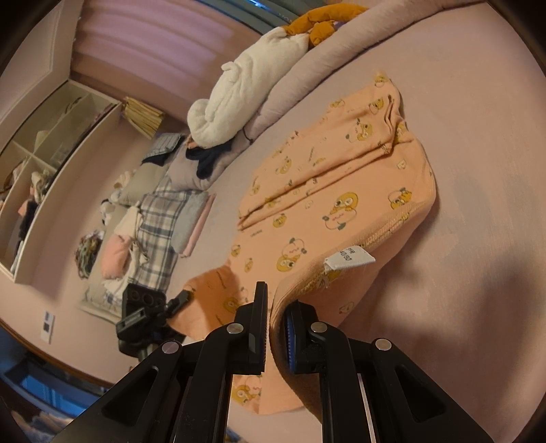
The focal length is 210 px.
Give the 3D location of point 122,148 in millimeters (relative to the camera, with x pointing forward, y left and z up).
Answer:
(1394, 1323, 755)

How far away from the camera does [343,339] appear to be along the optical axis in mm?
69

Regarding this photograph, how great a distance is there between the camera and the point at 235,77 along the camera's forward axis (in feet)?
1.683

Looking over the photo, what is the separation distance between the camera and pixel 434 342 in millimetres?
91

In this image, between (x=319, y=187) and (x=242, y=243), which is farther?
(x=242, y=243)

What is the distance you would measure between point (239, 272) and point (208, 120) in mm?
558

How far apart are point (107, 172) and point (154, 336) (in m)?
1.723

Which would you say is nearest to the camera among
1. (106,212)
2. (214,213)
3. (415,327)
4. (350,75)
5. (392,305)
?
(415,327)

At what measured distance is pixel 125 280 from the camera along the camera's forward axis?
82.5 centimetres

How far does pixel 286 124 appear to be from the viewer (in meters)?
0.519

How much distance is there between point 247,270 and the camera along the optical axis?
329 mm

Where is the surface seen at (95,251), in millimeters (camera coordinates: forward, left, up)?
(985, 1127, -117)

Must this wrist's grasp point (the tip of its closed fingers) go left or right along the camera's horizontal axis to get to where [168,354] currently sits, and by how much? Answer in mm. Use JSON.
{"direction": "left", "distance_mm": 38}

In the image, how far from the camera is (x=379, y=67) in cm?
26.3

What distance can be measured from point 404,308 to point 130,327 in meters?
0.325

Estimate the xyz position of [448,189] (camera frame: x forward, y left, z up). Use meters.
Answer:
(0.122, -0.142, 0.035)

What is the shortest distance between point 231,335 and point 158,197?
119.4cm

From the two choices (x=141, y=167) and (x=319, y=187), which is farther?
(x=141, y=167)

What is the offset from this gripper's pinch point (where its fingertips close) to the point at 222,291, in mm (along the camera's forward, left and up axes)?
(175, 77, -51)

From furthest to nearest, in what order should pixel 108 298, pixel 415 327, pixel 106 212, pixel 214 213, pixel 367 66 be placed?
pixel 106 212 > pixel 108 298 > pixel 214 213 > pixel 367 66 > pixel 415 327

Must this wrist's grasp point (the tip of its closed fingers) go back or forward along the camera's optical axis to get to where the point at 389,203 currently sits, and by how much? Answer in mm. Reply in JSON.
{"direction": "forward", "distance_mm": 40}

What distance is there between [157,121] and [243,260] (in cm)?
163.5

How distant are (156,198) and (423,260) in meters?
1.200

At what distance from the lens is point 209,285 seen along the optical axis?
0.970 feet

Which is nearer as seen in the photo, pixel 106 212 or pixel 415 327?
pixel 415 327

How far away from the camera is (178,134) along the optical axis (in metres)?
1.439

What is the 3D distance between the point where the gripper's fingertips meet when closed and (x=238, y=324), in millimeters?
51
